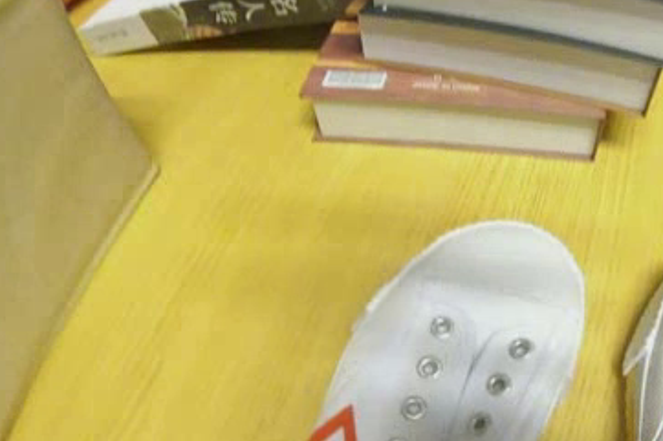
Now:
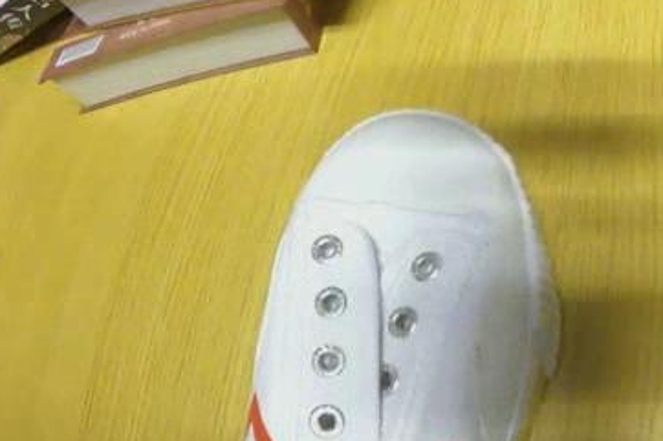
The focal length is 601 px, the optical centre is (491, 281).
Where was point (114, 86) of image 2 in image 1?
[374, 127]
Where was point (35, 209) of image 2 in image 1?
[246, 222]
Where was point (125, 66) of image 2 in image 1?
[404, 114]
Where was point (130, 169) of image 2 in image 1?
[393, 214]
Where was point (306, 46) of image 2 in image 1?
[587, 154]
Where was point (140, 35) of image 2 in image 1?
[441, 91]
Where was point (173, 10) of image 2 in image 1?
[483, 81]
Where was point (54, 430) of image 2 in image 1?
out of view
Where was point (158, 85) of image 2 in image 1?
[420, 141]
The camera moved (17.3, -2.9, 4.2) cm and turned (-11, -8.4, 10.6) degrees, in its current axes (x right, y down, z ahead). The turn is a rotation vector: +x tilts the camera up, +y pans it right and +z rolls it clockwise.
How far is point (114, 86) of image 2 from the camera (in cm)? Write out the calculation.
In image 1: (374, 127)
Lens distortion: too large to triangulate
Depth ≈ 28.2 cm
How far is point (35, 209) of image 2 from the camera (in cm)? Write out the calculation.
In image 1: (246, 222)
Lens distortion: too large to triangulate
Depth ≈ 28.4 cm
